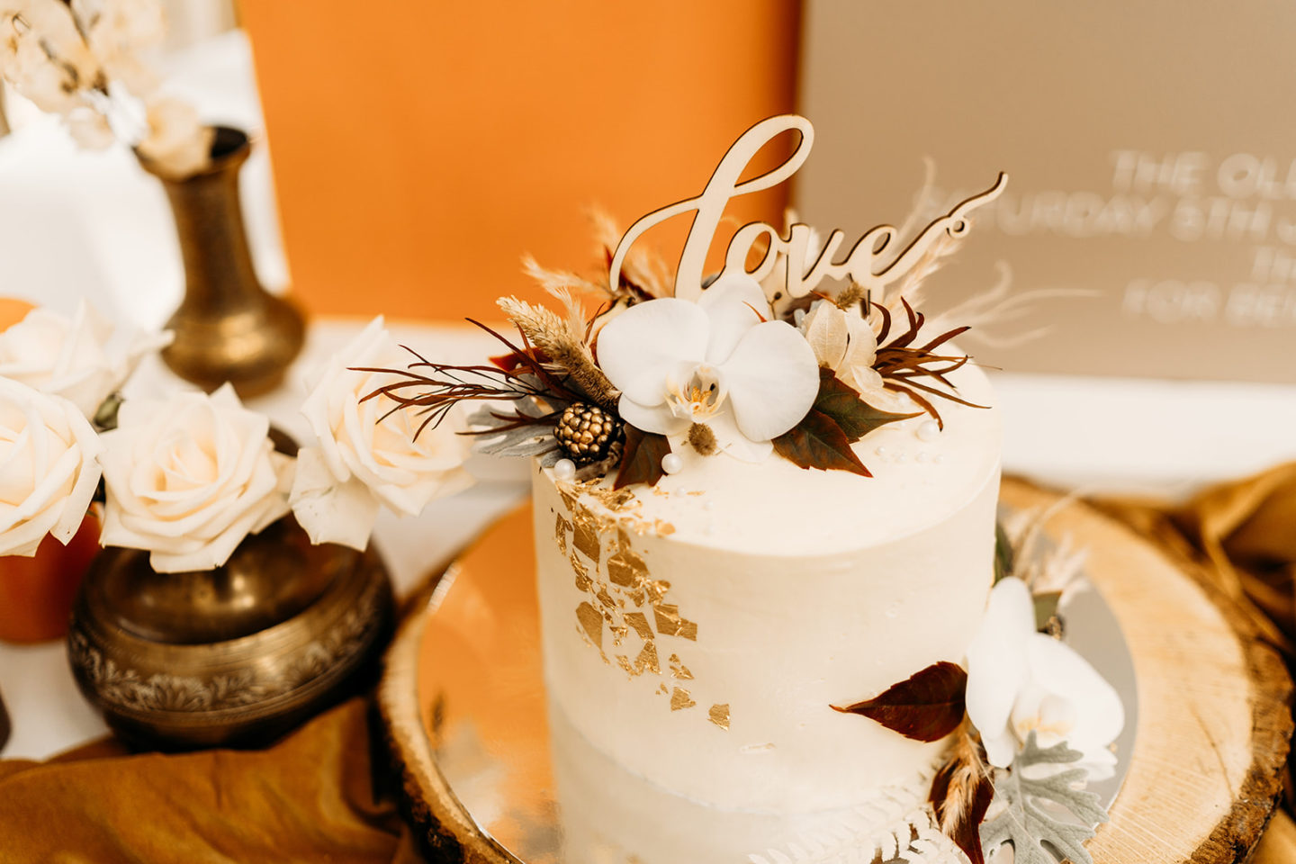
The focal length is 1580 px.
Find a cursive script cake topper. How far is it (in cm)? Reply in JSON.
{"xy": [798, 235], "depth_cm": 55.4}
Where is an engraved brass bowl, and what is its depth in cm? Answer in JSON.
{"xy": [229, 640], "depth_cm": 61.6}
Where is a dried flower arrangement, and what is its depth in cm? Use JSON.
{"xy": [688, 372], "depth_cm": 53.8}
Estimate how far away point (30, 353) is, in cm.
58.8
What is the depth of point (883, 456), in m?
0.547
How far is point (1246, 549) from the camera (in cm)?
74.7
